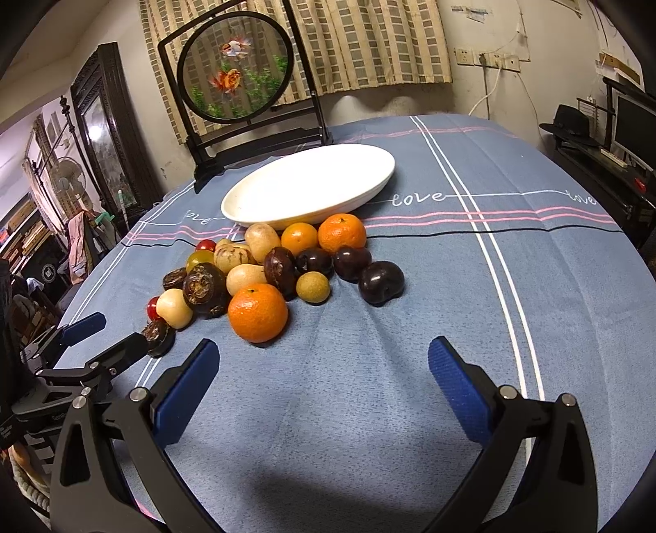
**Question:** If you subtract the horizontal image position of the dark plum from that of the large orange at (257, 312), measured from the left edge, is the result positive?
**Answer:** no

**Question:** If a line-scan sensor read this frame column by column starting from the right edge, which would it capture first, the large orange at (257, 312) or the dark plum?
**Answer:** the dark plum

